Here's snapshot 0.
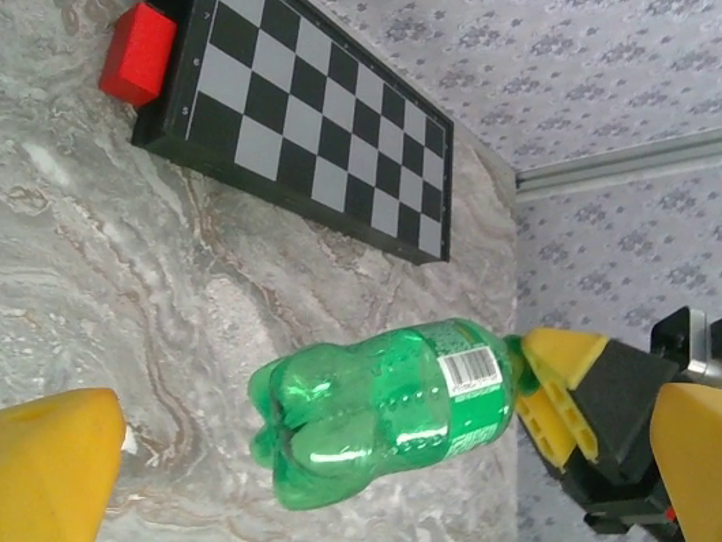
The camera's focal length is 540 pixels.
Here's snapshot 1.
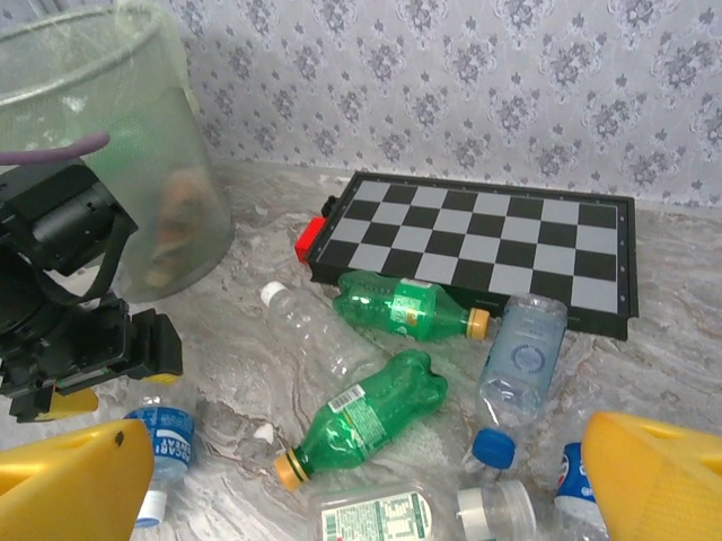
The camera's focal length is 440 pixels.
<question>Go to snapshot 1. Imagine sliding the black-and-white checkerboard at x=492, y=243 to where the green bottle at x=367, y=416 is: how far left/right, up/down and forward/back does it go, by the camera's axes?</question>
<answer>left 14.3 centimeters, down 15.2 centimeters, back 13.6 centimeters</answer>
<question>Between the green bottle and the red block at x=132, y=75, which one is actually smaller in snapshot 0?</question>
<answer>the red block</answer>
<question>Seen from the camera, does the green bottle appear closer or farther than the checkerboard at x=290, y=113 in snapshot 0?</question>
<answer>closer</answer>
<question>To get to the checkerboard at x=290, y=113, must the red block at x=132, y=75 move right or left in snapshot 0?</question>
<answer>right</answer>
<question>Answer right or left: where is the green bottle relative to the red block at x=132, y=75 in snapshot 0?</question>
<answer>right</answer>
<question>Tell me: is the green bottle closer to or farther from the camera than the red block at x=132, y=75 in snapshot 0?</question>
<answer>closer</answer>
